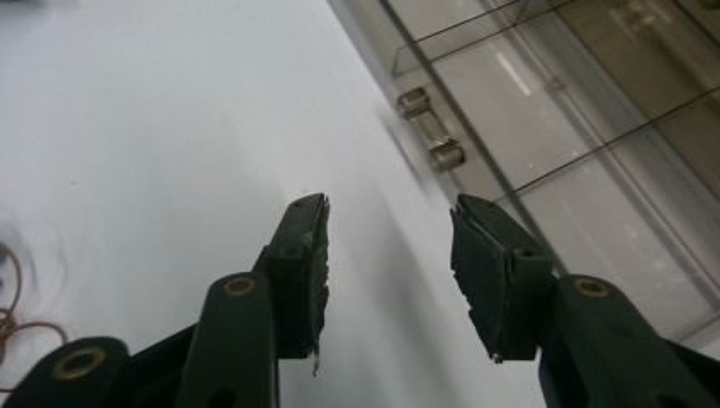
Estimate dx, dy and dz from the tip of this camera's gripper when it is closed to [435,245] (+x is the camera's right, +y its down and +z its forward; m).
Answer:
(0.021, 0.010, 0.031)

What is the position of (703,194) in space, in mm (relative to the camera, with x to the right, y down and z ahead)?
(145, -4, 154)

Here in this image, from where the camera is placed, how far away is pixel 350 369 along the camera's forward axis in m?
0.128

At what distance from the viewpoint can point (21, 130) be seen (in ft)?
0.500

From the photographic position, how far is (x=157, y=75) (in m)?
0.164

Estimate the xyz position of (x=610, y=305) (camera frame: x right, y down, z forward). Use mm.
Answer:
(42, 17, 62)

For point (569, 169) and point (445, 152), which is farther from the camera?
point (569, 169)

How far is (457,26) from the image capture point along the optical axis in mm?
177

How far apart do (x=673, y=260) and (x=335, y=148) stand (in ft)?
0.467

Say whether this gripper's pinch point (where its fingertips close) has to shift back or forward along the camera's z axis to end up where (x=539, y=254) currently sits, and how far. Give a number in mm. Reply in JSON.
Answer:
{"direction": "back", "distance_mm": 42}

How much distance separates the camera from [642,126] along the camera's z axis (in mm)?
164

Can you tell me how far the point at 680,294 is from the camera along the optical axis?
141 millimetres

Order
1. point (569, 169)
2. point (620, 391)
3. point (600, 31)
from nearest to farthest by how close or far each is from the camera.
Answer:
point (620, 391) < point (569, 169) < point (600, 31)

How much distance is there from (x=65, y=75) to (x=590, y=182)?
232mm

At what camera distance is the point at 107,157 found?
0.150 m

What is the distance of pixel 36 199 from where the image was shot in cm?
14.3

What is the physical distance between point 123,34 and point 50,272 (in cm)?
11.0

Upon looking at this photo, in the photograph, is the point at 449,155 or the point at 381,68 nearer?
the point at 449,155

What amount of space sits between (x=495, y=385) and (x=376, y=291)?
52mm

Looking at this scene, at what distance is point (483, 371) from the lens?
130 mm

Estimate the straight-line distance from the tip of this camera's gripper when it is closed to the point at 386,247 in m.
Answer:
0.032

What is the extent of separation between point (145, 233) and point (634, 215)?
0.641ft

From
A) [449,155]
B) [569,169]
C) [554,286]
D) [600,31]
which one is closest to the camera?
[554,286]

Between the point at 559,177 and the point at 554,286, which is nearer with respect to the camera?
the point at 554,286

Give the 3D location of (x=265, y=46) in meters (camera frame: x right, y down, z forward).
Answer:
(-0.043, -0.072, 0.170)

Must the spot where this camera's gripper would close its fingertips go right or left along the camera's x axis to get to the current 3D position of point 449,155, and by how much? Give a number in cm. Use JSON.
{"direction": "right", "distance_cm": 2.4}

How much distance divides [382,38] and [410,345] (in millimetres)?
136
